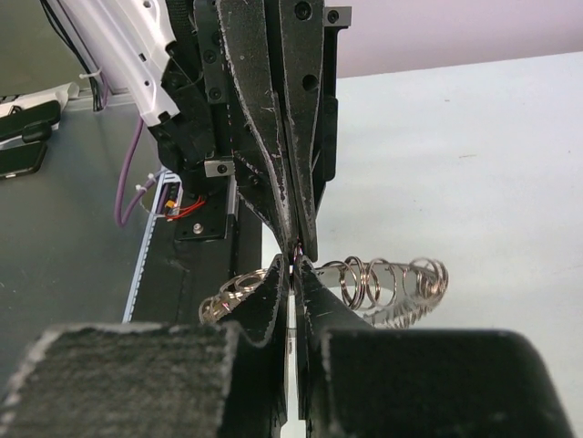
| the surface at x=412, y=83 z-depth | 65.6 centimeters |
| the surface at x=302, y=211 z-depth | 15.4 centimeters |
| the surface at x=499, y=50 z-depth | 70.5 centimeters |
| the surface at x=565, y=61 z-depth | 64.5 centimeters |
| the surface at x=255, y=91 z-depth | 16.6 centimeters |
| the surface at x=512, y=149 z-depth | 53.3 centimeters |
